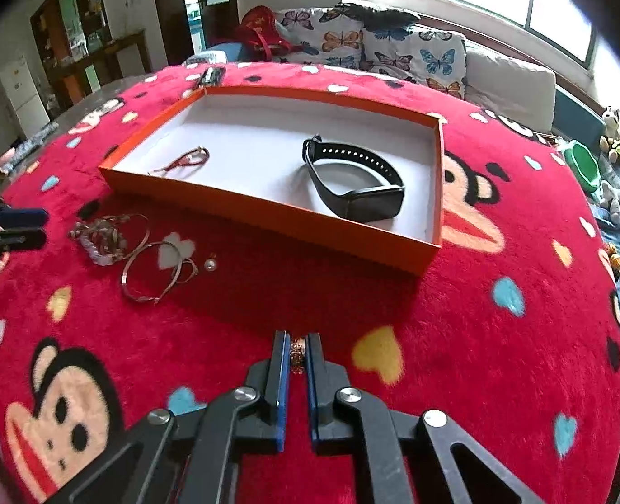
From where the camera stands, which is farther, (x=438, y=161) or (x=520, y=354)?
(x=438, y=161)

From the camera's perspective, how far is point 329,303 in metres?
0.158

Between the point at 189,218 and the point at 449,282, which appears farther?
the point at 189,218

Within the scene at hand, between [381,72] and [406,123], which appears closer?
[406,123]

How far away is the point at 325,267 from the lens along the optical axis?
0.567ft

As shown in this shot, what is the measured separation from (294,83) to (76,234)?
363mm

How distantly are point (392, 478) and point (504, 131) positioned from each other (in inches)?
18.48

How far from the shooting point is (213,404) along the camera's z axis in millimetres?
68

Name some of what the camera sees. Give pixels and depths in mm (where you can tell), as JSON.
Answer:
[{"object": "orange box lid", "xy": [274, 214], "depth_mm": 171}, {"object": "black watch band", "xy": [351, 179]}, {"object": "green bowl", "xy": [583, 166]}, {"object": "dark red cord bracelet", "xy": [186, 160]}, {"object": "loose pearl", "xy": [211, 264], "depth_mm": 171}]

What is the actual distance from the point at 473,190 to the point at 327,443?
249 millimetres

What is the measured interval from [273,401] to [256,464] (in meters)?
0.068

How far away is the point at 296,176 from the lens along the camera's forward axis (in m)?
0.224

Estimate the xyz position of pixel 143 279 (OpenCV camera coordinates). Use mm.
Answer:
(-115, 18, 167)

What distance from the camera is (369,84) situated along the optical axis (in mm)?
382

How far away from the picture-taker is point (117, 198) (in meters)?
0.223

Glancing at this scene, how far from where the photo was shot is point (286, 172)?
0.748 feet

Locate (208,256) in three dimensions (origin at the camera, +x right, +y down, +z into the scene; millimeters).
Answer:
(-68, 2, 179)

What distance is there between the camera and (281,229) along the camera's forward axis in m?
0.181
